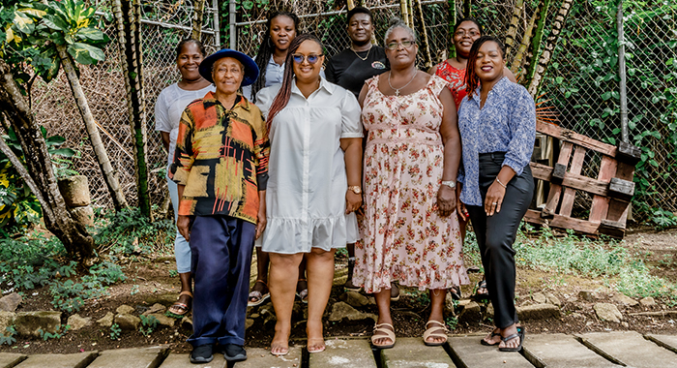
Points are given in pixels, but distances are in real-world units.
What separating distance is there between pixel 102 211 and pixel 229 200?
13.7 ft

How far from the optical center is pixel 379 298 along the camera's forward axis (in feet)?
10.0

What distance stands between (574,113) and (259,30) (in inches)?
163

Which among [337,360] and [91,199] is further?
[91,199]

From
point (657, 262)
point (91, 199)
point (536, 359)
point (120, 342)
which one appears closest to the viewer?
point (536, 359)

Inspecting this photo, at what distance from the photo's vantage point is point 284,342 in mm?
2902

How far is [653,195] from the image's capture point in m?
6.10

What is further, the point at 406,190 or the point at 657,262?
the point at 657,262

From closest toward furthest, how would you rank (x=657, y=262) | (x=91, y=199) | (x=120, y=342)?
1. (x=120, y=342)
2. (x=657, y=262)
3. (x=91, y=199)

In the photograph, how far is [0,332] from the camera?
3.31 m

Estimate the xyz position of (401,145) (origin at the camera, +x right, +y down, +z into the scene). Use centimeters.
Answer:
(37, -22, 295)

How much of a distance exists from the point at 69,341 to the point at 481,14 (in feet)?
18.2

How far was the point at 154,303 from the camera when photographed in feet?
12.2

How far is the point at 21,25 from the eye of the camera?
369 cm

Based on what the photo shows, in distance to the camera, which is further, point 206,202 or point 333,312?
point 333,312

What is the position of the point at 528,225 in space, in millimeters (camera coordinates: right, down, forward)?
(2106, 456, 5641)

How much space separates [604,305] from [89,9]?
4414 millimetres

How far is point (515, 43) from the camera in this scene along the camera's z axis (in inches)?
250

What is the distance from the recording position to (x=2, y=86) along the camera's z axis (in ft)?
12.7

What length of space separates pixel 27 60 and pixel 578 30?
6031mm

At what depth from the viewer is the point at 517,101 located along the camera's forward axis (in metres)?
2.82

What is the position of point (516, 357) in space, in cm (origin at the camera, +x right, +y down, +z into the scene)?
(97, 94, 276)

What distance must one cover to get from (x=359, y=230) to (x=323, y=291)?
1.43ft
